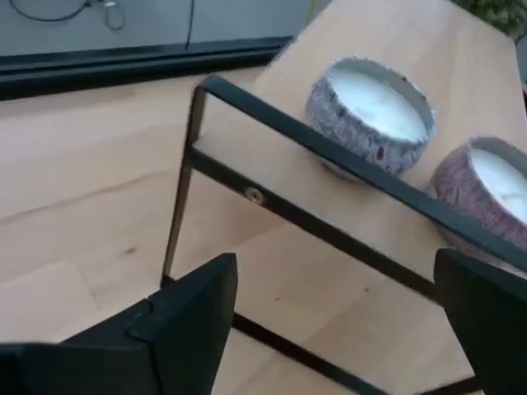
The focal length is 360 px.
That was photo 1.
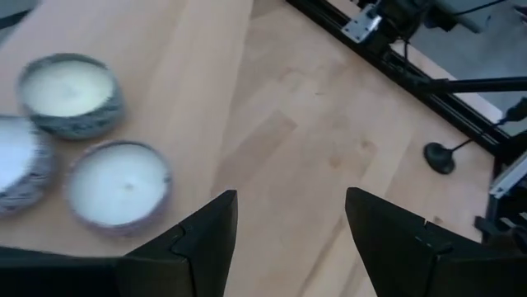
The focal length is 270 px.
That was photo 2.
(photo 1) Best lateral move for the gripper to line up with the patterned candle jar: right.
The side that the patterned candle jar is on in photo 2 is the left.
